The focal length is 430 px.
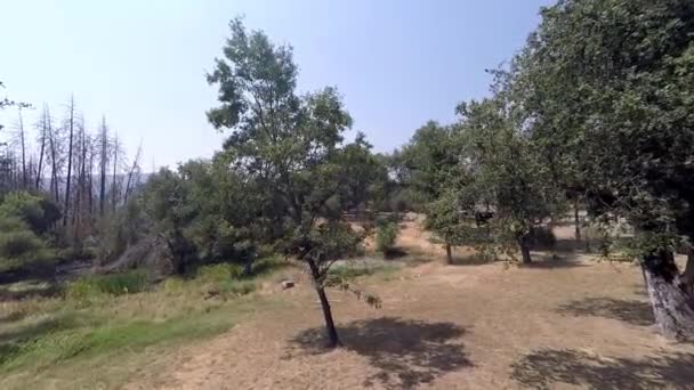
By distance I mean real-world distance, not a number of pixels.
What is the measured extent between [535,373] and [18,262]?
2389 centimetres

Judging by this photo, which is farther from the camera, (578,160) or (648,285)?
(648,285)

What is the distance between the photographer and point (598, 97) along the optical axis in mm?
5816

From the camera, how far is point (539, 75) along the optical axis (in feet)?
24.1

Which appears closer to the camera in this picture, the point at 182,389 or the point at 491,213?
the point at 182,389

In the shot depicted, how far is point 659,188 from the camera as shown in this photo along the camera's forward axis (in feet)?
20.3

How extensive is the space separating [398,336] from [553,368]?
2913mm

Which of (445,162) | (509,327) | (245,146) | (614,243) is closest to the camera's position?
(614,243)

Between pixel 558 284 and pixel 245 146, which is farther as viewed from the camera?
pixel 558 284

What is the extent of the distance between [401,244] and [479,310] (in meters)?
14.3

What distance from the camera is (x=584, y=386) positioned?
20.1 feet

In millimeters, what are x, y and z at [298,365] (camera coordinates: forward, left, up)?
(7375, 827, -2909)

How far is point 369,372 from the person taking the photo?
22.7 ft

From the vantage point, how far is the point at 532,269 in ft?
49.8

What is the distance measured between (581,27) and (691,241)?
383 centimetres

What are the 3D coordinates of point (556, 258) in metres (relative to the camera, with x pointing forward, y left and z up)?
(17.06, -8.26, -2.50)

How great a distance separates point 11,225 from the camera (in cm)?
2172

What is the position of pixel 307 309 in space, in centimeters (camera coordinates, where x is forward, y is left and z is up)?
(1144, 104, -303)

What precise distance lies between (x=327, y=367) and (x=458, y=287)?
714cm

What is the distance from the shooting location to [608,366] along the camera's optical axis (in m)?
6.68

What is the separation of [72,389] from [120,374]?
717 millimetres

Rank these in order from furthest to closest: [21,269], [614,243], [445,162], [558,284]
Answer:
[21,269], [445,162], [558,284], [614,243]

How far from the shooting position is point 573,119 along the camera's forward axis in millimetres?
6352
